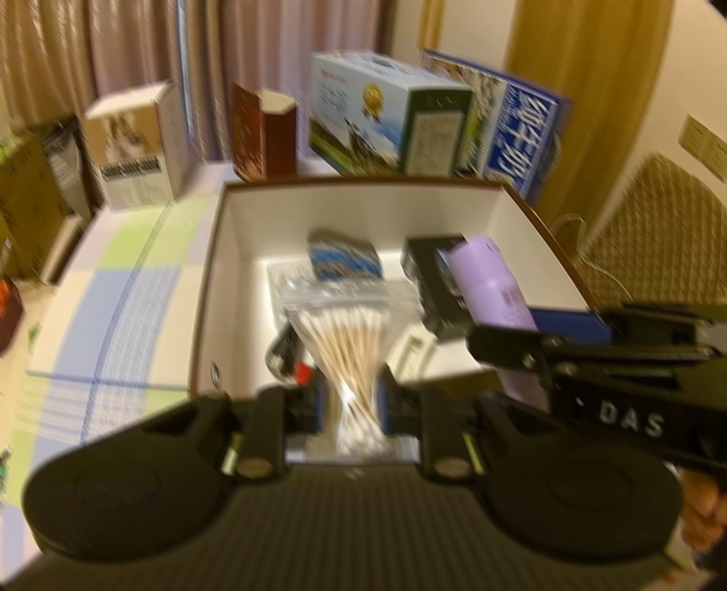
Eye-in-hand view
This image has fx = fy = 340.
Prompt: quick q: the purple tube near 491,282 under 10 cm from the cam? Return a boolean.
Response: false

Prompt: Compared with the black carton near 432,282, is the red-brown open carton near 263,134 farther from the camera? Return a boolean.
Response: true

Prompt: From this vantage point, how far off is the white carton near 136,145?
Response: 39.1 cm

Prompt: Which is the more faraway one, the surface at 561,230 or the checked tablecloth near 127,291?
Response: the surface at 561,230

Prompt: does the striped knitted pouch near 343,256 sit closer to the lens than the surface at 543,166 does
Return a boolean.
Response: true

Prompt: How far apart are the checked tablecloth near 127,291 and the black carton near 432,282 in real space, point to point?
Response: 37.3 cm

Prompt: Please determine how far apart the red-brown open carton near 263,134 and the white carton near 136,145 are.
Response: 19.9 cm

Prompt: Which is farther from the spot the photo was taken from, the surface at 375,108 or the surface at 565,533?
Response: the surface at 375,108

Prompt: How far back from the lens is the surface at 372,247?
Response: 41.8 cm

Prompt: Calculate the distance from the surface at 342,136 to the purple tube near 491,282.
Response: 44.9 cm

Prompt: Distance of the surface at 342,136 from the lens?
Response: 51.9 cm

